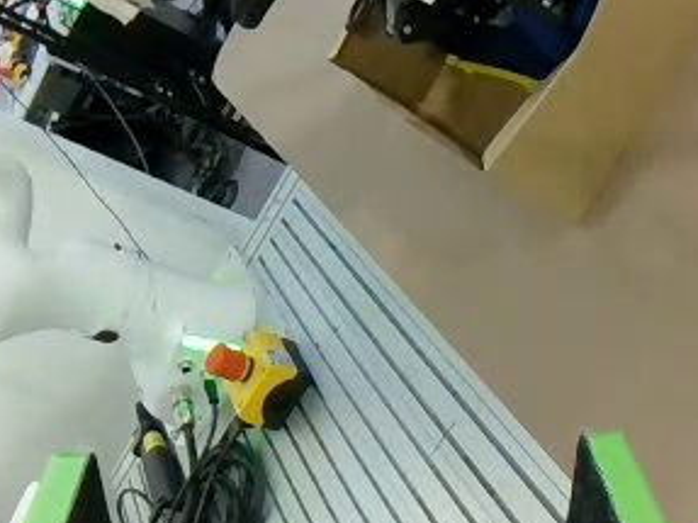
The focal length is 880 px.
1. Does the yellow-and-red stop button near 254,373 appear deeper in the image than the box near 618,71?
yes
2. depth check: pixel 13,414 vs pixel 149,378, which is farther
pixel 13,414
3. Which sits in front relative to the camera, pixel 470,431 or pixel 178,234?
pixel 470,431
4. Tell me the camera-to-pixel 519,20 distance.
about 0.487 m
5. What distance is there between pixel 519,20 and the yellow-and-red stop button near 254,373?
about 0.558 m
